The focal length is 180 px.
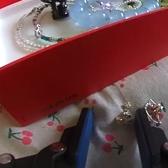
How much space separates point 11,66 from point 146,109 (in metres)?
0.087

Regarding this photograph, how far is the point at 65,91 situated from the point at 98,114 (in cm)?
2.9

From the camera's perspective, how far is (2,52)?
10.6 centimetres

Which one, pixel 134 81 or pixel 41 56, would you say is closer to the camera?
pixel 41 56

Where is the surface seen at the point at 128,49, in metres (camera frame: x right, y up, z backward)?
(0.028, 0.022, -0.108)

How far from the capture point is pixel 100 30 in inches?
3.34

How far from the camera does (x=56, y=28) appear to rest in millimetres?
118

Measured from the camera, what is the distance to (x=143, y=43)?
4.34 inches

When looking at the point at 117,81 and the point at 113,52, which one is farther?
the point at 117,81

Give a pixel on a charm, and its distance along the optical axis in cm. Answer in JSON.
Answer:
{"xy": [155, 111], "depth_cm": 11.7}

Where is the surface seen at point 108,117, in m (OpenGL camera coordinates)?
(0.017, -0.023, -0.117)

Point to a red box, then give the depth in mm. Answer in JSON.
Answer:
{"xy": [74, 73], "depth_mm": 101}

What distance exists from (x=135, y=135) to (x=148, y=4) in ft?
0.325

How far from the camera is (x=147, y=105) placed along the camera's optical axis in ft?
0.393

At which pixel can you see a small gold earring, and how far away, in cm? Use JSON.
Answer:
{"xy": [124, 115], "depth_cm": 11.7}

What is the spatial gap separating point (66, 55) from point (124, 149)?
0.224 ft

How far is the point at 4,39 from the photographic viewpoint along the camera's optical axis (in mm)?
115

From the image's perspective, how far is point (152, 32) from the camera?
0.105m

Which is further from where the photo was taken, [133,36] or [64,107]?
[64,107]

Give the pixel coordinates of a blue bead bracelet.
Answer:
(111,4)

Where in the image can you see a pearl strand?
(25, 36)

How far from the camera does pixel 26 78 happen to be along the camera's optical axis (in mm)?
86
